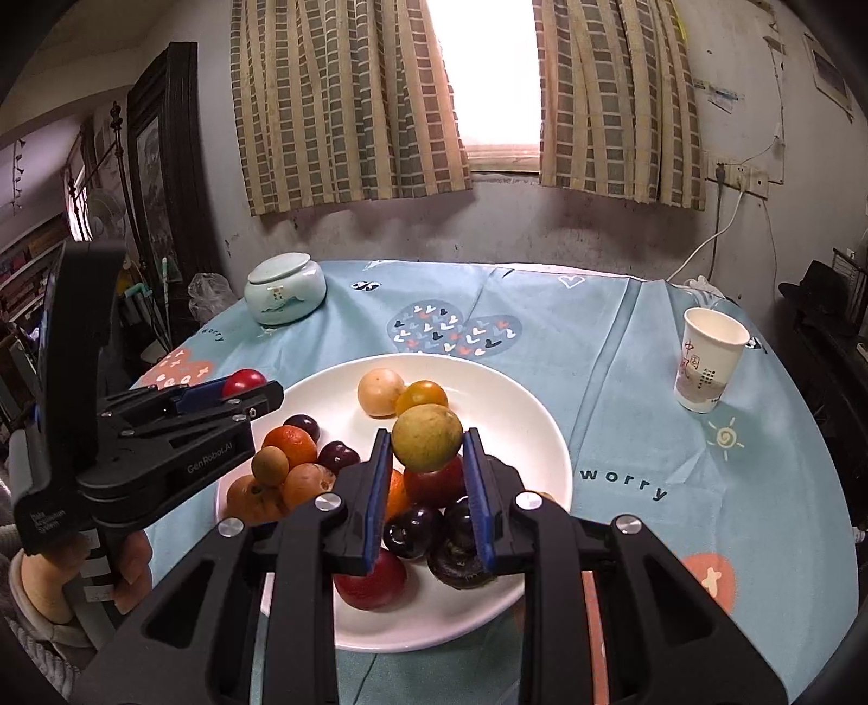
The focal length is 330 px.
Input: i wonder if the yellow-green fruit at pixel <426, 434> is wider than 5 cm
Output: no
Input: Can you estimate how far the yellow-green fruit at pixel <426, 434> is from the white plate at pixel <516, 429>? Tell me briefly.
Output: Close to 15.9 cm.
